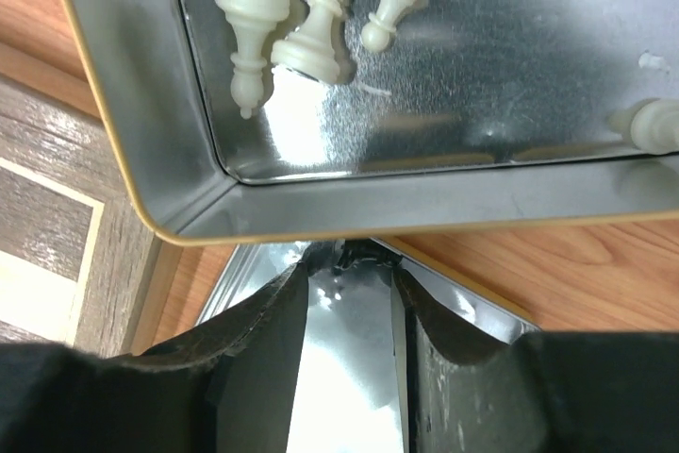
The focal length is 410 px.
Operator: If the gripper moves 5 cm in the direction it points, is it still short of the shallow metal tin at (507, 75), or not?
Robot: No
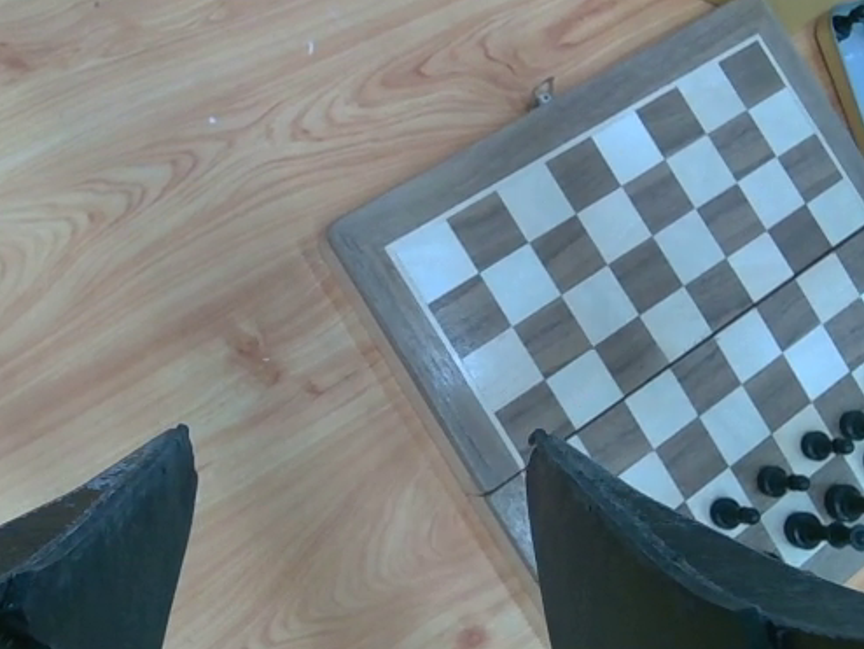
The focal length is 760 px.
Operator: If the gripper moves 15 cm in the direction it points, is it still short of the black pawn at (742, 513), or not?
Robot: No
